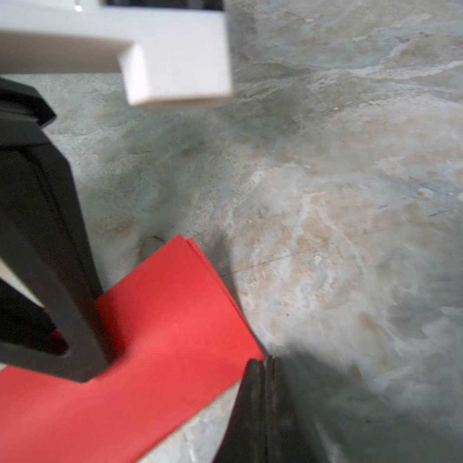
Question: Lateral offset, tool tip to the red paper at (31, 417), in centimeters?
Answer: left: 9.0 centimeters

